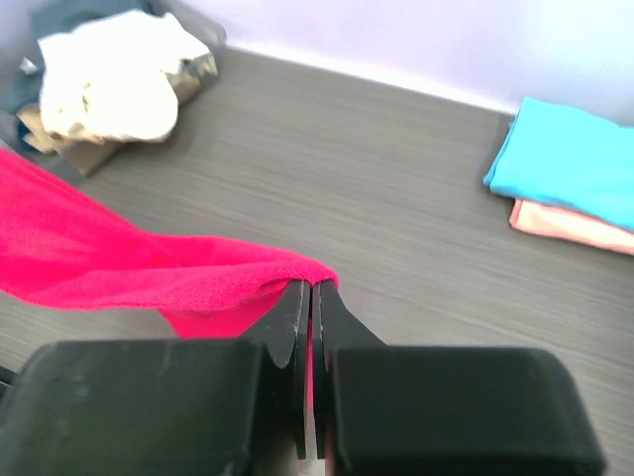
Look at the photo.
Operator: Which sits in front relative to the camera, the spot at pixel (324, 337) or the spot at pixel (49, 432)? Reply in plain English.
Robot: It's the spot at pixel (49, 432).
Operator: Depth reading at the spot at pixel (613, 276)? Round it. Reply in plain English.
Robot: Around 0.57 m.
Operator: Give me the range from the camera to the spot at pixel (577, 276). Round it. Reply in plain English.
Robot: It's roughly 0.57 m from the lens.
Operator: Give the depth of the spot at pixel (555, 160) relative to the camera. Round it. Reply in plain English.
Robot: The camera is 0.58 m from the spot at pixel (555, 160).
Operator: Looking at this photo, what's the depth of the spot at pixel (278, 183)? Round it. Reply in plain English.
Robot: I'd estimate 0.66 m.
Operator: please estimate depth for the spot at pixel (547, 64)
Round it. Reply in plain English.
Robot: Depth: 0.64 m.
